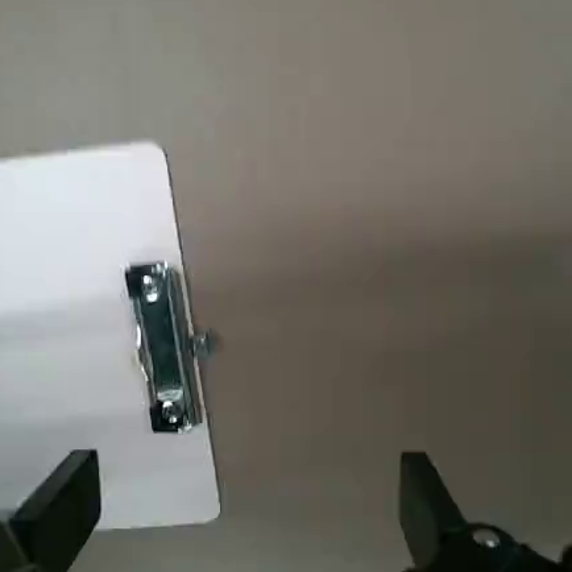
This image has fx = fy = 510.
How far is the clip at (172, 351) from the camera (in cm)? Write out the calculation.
Actual span ≈ 9.6 cm
Edges: (159, 262), (185, 430)
Span in the image = sqrt((185 - 159)^2 + (430 - 262)^2) = 170 px
Depth = focal length * actual span / span in the image = 510 * 9.6 / 170 = 28.8 cm
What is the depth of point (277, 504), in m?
0.31
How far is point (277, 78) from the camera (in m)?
0.25
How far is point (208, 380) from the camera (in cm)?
28.9
